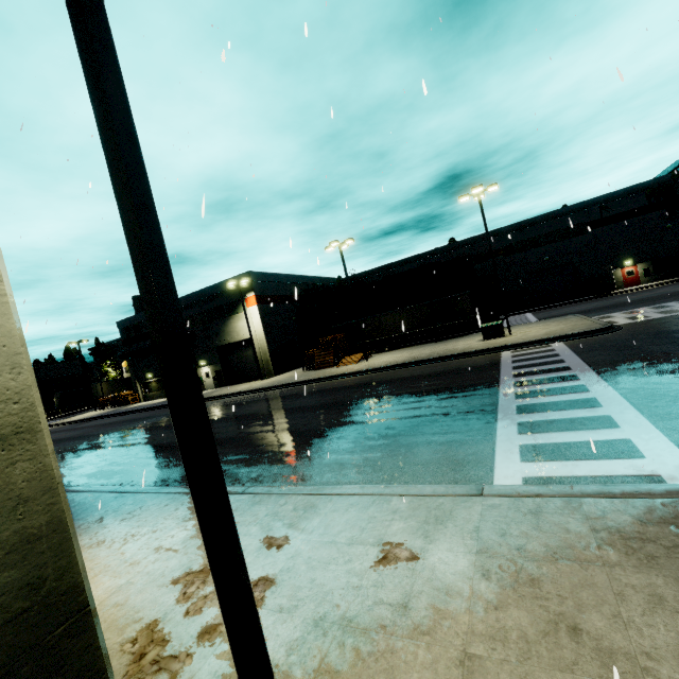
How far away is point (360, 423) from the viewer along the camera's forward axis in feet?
38.0

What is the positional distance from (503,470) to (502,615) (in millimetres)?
3474

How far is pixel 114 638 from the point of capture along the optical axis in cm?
412

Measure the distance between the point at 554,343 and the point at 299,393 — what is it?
47.9 feet

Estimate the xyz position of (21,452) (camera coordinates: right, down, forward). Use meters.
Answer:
(-2.03, 0.72, 2.17)

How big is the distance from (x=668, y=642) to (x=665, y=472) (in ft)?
11.3

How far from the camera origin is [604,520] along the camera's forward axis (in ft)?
13.5

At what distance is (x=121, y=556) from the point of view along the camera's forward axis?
602cm

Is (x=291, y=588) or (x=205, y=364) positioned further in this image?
(x=205, y=364)

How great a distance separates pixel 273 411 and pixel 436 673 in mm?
15418

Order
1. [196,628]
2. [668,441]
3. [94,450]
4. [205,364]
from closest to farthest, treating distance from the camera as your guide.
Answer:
[196,628] → [668,441] → [94,450] → [205,364]

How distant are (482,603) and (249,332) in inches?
1225

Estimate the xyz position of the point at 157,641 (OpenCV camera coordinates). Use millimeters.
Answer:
(-2097, 3478, 3912)

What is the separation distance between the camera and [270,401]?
2100cm

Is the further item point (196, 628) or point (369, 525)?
point (369, 525)

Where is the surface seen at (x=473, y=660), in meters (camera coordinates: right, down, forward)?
(1.14, 2.72, 2.88)

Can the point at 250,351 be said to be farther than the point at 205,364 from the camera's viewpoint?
No

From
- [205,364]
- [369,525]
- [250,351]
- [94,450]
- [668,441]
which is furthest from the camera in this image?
[205,364]

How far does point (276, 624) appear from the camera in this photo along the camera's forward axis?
12.3 ft

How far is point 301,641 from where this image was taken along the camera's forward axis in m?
3.46

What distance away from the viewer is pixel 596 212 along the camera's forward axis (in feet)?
127

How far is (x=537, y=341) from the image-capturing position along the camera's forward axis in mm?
18312

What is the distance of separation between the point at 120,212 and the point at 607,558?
5541 millimetres
